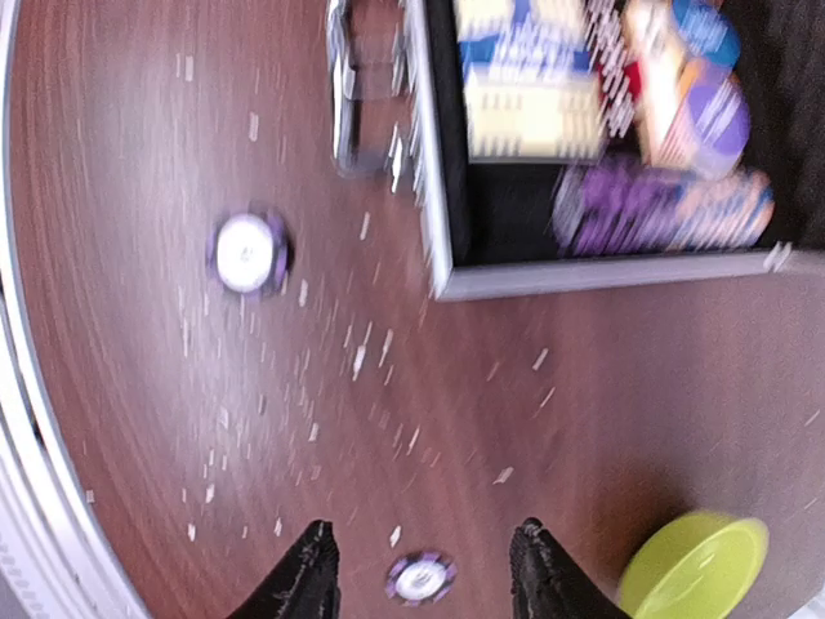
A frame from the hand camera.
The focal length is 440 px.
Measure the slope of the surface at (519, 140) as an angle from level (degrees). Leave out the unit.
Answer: 2
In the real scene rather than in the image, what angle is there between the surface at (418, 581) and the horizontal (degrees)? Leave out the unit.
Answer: 1
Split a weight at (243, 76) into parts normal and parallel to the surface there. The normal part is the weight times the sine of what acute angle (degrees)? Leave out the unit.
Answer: 90
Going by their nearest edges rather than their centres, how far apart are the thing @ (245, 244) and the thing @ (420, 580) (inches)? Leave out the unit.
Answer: 7
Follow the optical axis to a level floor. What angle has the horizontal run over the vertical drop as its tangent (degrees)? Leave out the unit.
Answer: 10
